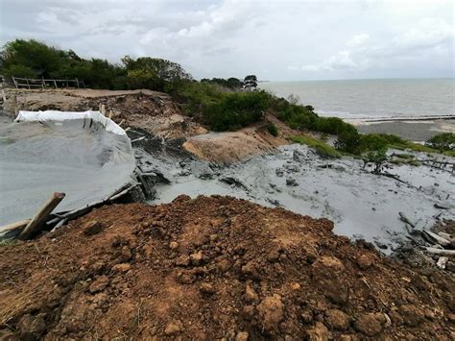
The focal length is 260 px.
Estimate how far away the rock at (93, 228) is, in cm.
439.5
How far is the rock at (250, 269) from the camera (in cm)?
349.6
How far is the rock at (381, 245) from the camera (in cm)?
678.5
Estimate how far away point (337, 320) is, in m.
3.043
